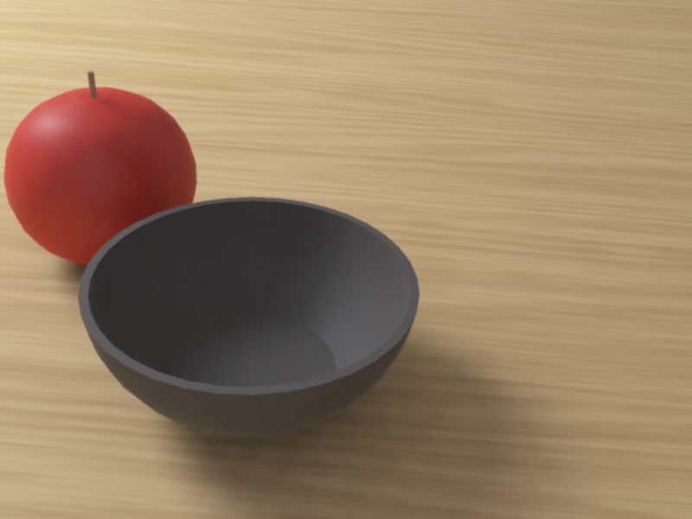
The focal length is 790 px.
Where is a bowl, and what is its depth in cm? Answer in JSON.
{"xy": [248, 312], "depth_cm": 30.3}
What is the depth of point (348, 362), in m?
0.279
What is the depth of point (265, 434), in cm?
23.7
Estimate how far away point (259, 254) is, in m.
0.307
